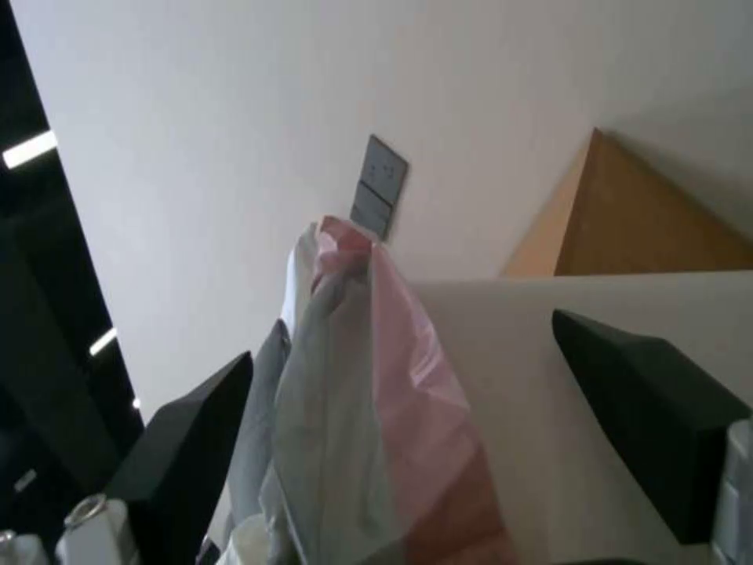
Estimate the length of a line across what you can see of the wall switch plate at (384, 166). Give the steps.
True size: about 8.9 cm
Edge pixels: (368, 187), (396, 153)
Apparent size = sqrt((396 - 368)^2 + (187 - 153)^2) = 44 px
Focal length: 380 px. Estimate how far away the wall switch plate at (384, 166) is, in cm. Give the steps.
Distance from the camera = focal length * true size / apparent size = 380 * 8.9 / 44 = 76.9 cm
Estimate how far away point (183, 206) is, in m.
1.25
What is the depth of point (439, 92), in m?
0.64
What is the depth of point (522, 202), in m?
0.65
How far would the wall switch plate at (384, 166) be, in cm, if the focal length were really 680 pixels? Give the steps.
Distance from the camera = focal length * true size / apparent size = 680 * 8.9 / 44 = 137.5 cm
